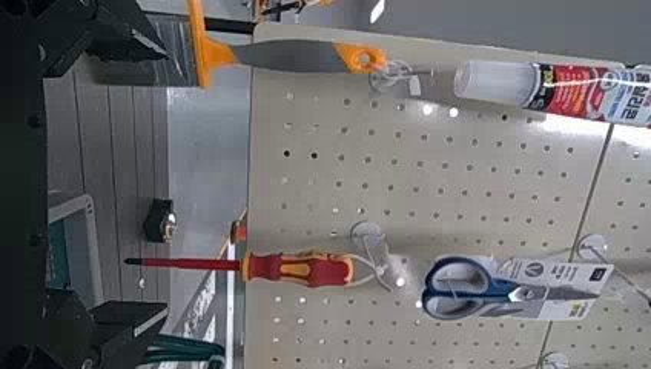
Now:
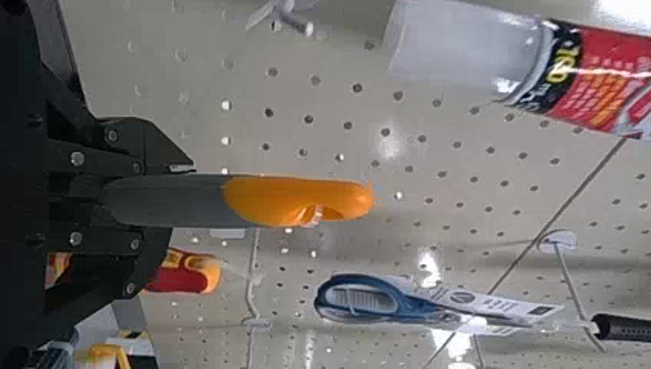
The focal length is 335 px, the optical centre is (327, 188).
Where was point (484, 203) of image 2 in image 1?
[524, 216]
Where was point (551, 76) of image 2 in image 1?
[545, 85]
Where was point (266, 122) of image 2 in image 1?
[366, 166]
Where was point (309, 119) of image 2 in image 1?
[394, 161]
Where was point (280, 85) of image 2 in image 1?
[376, 140]
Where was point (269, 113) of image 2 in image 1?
[367, 160]
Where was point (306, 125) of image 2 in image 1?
[392, 165]
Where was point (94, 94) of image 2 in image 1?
[256, 158]
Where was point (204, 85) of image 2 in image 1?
[328, 145]
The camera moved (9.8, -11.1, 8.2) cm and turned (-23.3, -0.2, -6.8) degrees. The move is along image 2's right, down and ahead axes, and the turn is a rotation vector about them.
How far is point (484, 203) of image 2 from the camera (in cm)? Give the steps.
In image 1: (524, 216)
Lens distortion: small
Without the rotation = (524, 216) rotated by (23.3, 0.2, 6.8) degrees = (536, 101)
Shift in y = 101 − 203 = -102 px
Pixels from centre = 101 − 188 = -87 px
Depth = (focal length × move down − pixels from centre × move ahead) ÷ shift = (335 × (-11.1) − (-87) × 8.2) ÷ (-102) = (-3718.5 − (-713.4)) ÷ (-102) = -3005.1 ÷ (-102) = 29.5 cm
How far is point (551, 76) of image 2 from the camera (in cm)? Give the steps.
In image 1: (545, 85)
Lens distortion: small
Without the rotation = (545, 85) rotated by (23.3, 0.2, 6.8) degrees = (620, -60)
Shift in y = -60 − 76 = -136 px
Pixels from centre = -60 − 188 = -248 px
Depth = (focal length × move down − pixels from centre × move ahead) ÷ shift = (335 × (-11.1) − (-248) × 8.2) ÷ (-136) = (-3718.5 − (-2033.6)) ÷ (-136) = -1684.9 ÷ (-136) = 12.4 cm
